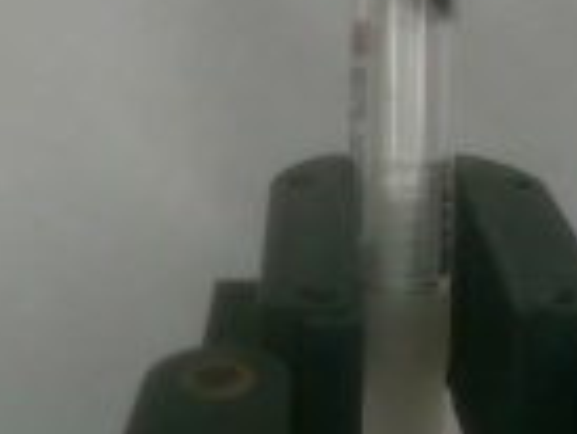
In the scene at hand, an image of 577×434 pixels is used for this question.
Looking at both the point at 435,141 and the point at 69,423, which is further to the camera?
the point at 69,423

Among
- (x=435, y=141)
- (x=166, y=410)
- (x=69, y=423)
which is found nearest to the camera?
(x=166, y=410)

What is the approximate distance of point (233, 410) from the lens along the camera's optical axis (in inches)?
2.50

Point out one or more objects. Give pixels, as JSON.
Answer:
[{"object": "clear pen", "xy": [402, 61]}]

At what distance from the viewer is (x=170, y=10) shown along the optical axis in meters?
0.146

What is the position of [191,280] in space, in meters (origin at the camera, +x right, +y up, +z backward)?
(-0.015, -0.010, -0.142)

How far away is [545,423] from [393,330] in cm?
1.9

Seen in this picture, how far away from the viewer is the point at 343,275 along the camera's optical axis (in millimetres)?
76

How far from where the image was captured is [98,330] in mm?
141

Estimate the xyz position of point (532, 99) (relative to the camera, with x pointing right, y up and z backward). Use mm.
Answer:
(40, 20, -150)

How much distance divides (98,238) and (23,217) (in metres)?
0.012

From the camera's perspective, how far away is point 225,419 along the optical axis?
0.205 feet

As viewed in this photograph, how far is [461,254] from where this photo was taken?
0.085 meters

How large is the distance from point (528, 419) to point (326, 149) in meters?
0.080

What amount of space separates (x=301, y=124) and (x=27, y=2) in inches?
1.86

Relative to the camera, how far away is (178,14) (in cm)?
14.6

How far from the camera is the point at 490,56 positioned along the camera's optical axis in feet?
0.491

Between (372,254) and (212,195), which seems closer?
(372,254)
